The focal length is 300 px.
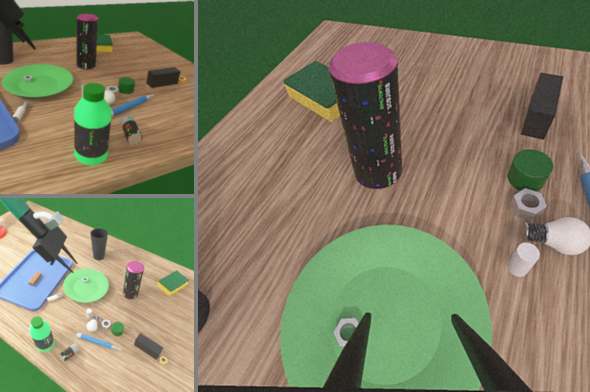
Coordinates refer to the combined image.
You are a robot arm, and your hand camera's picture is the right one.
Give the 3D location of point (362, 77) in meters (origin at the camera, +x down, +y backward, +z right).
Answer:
(-0.085, -0.216, -0.022)

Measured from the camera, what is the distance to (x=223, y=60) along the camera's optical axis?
2.032m

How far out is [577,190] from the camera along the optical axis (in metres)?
0.310

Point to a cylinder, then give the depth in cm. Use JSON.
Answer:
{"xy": [529, 170], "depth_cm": 29.7}

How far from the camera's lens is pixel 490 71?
437 millimetres

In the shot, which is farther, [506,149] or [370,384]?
[506,149]

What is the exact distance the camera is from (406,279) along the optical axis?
0.260 meters

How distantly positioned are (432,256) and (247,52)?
2.338 metres

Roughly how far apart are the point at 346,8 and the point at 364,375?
272.1cm

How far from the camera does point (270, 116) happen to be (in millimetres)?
406

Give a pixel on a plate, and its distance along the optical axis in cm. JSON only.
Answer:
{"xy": [399, 303], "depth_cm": 24.9}

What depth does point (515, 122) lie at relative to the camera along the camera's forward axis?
37.2 centimetres

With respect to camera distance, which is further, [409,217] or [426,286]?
[409,217]

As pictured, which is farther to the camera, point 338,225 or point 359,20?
point 359,20

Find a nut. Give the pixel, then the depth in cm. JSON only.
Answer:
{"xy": [341, 328], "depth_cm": 23.2}

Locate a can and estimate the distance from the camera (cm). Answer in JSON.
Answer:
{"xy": [369, 111], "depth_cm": 23.7}

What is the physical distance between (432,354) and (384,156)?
168 millimetres

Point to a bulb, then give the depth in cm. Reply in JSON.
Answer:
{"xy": [560, 234], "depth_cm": 25.3}

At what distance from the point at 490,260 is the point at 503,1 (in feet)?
8.616

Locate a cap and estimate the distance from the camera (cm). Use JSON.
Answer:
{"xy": [523, 259], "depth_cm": 23.8}

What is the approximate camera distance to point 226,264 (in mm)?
281

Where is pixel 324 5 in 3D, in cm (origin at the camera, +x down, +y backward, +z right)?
(-154.3, -244.8, -56.5)

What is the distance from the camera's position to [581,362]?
0.222 metres
